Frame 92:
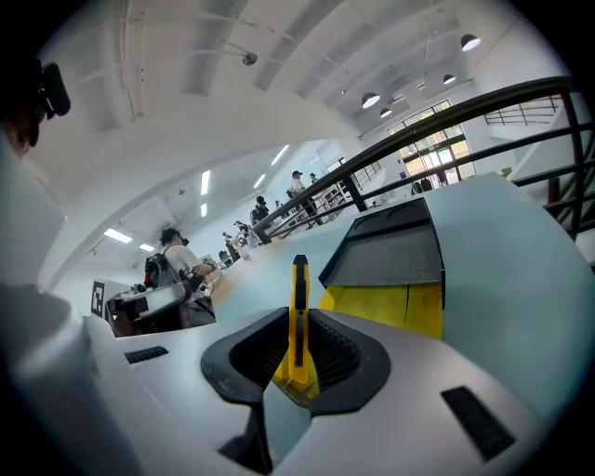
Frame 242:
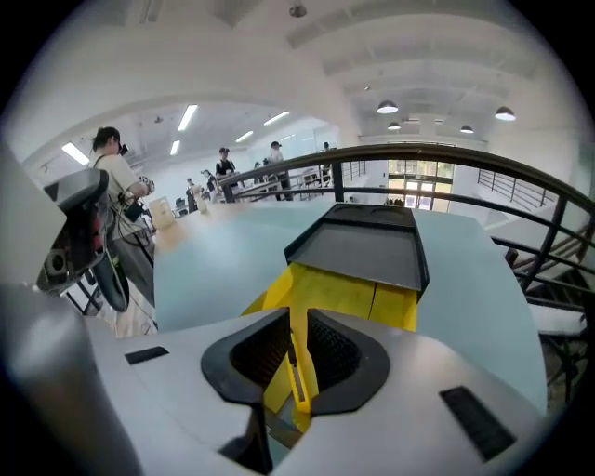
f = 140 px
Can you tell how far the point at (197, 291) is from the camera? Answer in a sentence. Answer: The distance between the lens and the point at (197, 291) is 272mm.
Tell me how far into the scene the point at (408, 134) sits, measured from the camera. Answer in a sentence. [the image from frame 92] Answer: Looking through the camera, the point at (408, 134) is about 423mm away.
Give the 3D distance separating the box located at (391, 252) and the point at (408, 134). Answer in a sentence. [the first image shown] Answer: The distance of the box located at (391, 252) from the point at (408, 134) is about 603mm.
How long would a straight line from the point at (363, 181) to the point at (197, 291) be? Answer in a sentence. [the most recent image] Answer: Between the point at (363, 181) and the point at (197, 291), the distance is 6033mm.
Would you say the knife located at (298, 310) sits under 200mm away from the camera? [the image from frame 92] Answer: yes
